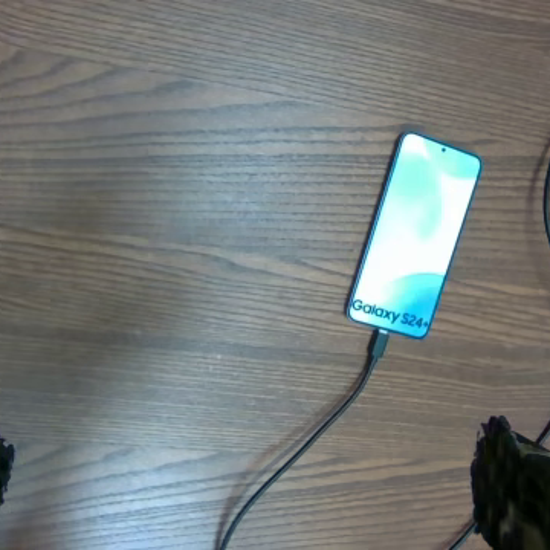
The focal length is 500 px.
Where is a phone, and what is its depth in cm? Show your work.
Position in the image: (434, 170)
Opposite edges: (384, 328), (443, 144)
Span in the image = √((443 - 384)² + (328 - 144)²) = 193 px
Real span ≈ 15.6 cm
Depth = focal length × real span / span in the image = 500 × 15.6 / 193 = 40.4 cm
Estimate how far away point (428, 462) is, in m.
0.44
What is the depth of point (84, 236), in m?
0.36
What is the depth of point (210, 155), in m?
0.37
